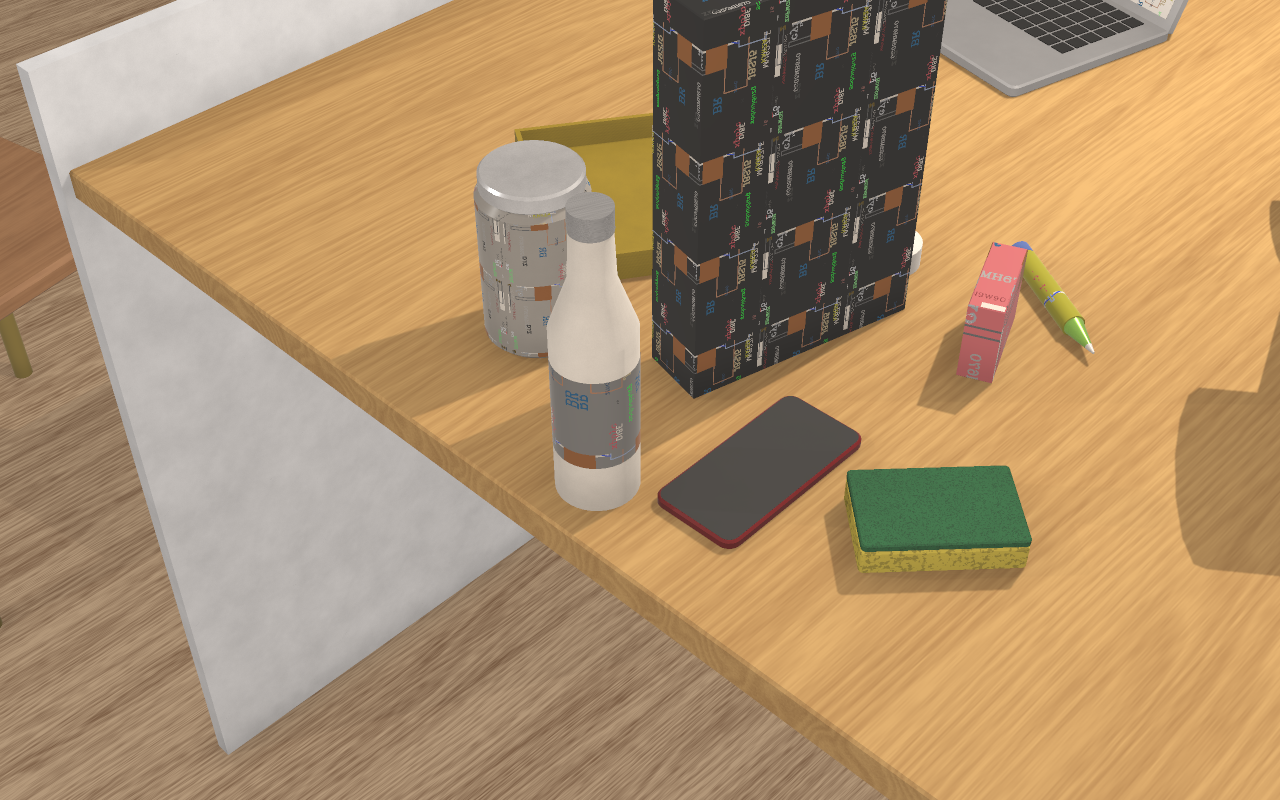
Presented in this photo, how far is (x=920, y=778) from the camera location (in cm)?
90.9

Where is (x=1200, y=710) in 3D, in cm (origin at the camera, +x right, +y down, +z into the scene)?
(33.9, 18.8, 94.6)

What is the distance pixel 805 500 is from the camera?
1081 millimetres

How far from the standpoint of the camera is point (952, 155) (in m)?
1.41

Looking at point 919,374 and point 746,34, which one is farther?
point 919,374

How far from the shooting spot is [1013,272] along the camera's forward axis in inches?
45.83

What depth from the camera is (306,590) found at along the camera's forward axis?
1913mm

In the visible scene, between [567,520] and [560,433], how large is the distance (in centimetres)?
6.5

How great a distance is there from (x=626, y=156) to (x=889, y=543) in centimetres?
52.8

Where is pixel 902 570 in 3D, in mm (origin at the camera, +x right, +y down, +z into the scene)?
(172, 112, 1027)

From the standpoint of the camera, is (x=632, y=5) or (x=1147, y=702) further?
(x=632, y=5)

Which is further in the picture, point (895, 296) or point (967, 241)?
point (967, 241)

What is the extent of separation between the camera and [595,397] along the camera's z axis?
3.296 ft

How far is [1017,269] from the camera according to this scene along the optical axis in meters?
1.17

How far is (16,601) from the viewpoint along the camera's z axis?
2.14 m

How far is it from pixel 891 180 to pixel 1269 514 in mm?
350

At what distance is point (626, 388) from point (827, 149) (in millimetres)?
228
